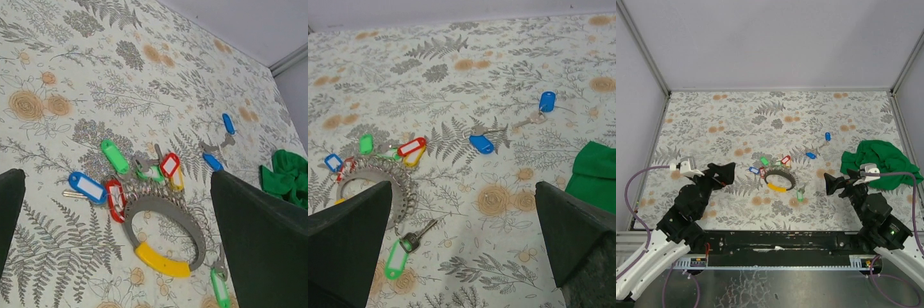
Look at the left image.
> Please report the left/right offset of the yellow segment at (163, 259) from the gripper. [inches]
right by 1.9
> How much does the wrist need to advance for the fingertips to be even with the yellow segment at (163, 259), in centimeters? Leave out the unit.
3.8
